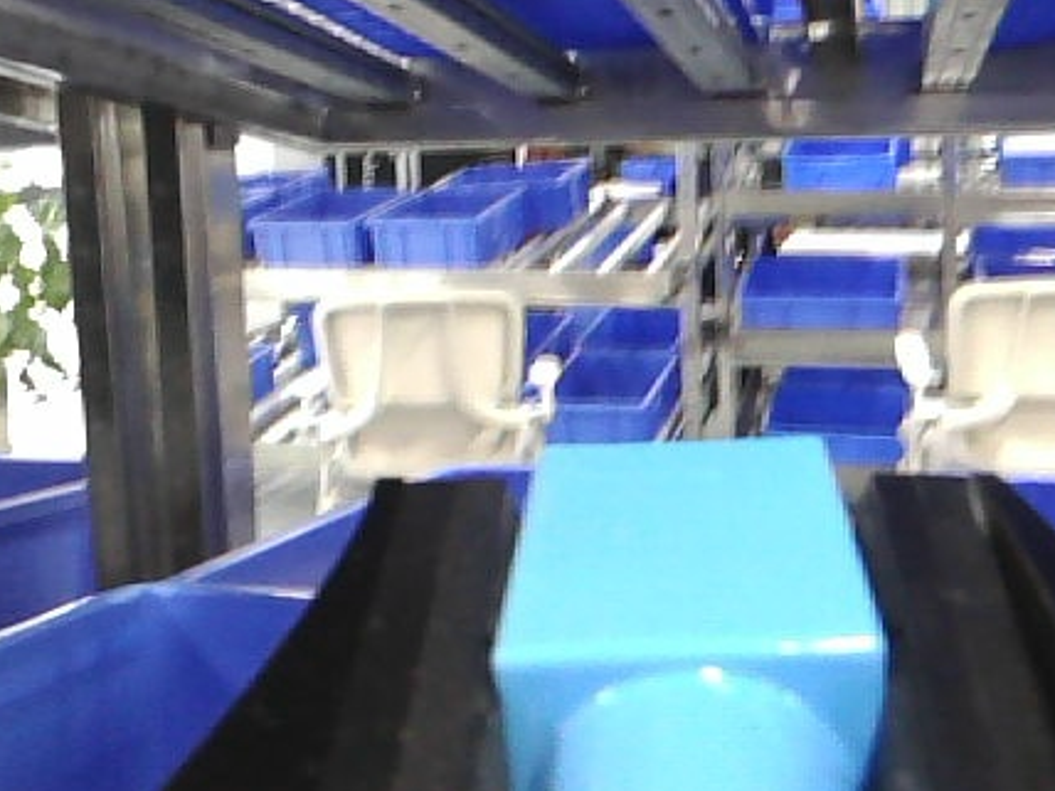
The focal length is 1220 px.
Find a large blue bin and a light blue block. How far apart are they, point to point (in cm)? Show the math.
Large blue bin: at (45, 730), depth ≈ 55.7 cm
Light blue block: at (691, 656), depth ≈ 8.6 cm
Gap across the image ≈ 34.8 cm
Depth gap = 55.7 - 8.6 = 47.1 cm
Distance = sqrt(gap across the image^2 + depth gap^2) = sqrt(34.8^2 + 47.1^2) = 58.6 cm
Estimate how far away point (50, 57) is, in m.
0.687
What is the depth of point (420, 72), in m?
0.956
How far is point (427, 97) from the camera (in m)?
0.959
